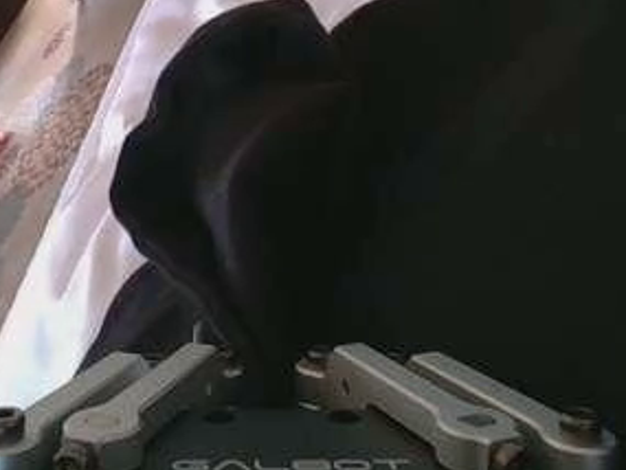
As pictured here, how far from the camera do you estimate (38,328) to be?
16.51 inches

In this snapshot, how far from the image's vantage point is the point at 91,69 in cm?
298.9

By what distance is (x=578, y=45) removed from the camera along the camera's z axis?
0.23 m

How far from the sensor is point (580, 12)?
0.766 ft

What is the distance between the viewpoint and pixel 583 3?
235 mm

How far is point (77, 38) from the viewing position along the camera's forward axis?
3.38 meters

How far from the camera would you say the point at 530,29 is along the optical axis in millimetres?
243

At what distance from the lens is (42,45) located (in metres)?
3.76

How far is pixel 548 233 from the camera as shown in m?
0.20
